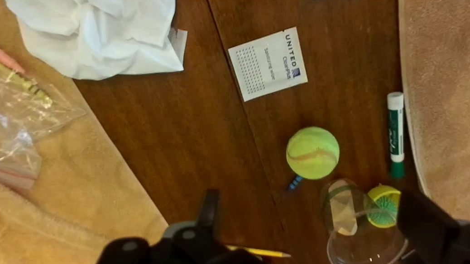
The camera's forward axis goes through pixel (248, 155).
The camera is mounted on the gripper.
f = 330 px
In the camera's frame, with x right, y down, z forward, what is the (x, y, z) position of the green ball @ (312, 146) in centimetres?
Answer: (7.3, -1.1, 38.0)
